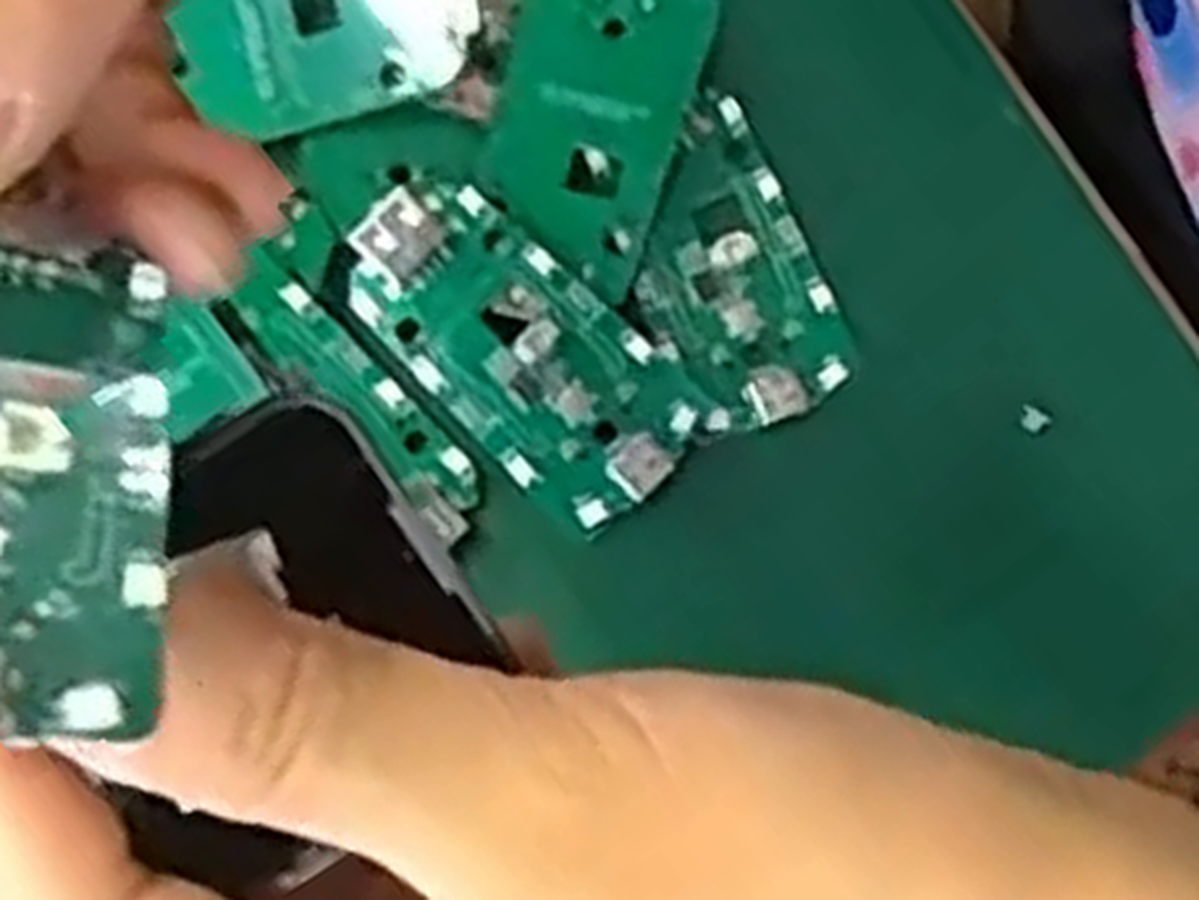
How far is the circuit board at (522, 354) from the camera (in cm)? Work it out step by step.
Edge pixels: (371, 203), (657, 489)
Physical size ≈ 6.7 cm
Apparent size = √((657 - 371)² + (489 - 203)²) = 404 px
Focal length ≈ 1840 px
Distance = focal length × physical size / apparent size = 1840 × 6.7 / 404 = 30.5 cm
